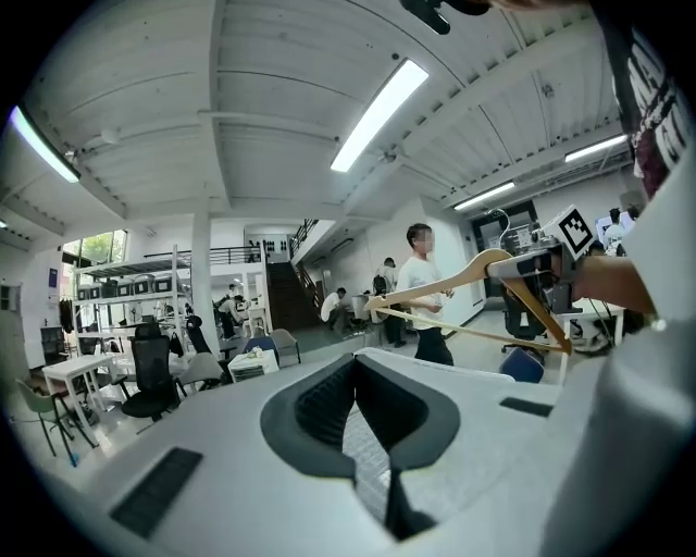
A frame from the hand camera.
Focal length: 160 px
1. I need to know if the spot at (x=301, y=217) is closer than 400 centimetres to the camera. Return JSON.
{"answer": true}
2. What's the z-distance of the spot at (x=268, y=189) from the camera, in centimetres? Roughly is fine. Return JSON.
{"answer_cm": 218}
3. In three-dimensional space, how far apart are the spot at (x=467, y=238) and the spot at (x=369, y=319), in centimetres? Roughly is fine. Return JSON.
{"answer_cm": 338}
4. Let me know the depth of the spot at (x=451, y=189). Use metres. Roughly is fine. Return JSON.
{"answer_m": 2.75}
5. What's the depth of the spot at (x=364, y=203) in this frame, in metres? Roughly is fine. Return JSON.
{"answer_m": 3.13}
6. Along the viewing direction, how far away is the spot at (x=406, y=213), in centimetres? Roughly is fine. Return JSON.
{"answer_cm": 322}
